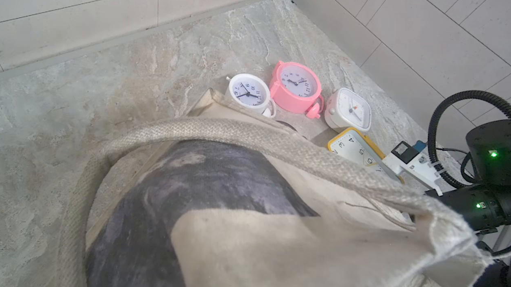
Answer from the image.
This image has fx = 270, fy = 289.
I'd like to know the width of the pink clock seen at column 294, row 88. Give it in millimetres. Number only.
107
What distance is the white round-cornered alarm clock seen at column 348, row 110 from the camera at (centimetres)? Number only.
58.1
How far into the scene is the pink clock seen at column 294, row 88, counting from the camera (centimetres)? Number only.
58.6
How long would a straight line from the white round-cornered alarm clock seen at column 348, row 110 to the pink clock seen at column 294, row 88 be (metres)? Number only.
0.123
